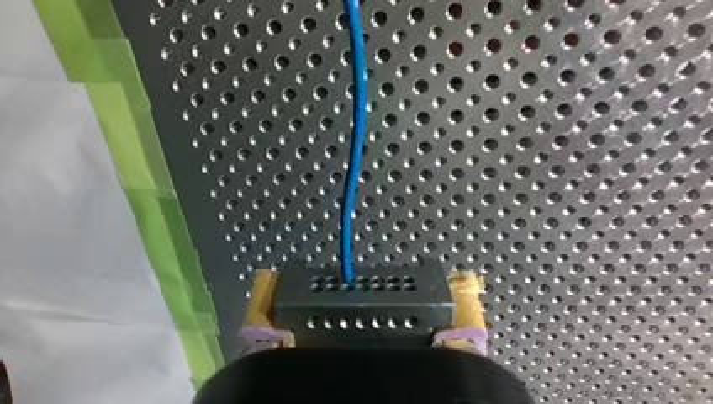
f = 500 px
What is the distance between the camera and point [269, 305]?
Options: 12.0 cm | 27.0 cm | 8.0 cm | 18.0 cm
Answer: 12.0 cm
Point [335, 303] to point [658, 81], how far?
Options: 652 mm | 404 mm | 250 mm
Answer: 250 mm
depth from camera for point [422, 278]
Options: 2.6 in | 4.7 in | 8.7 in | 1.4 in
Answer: 4.7 in
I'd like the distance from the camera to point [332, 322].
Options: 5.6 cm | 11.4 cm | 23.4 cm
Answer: 11.4 cm
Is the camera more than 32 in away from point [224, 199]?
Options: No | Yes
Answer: No
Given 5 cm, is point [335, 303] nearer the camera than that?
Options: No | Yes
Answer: No
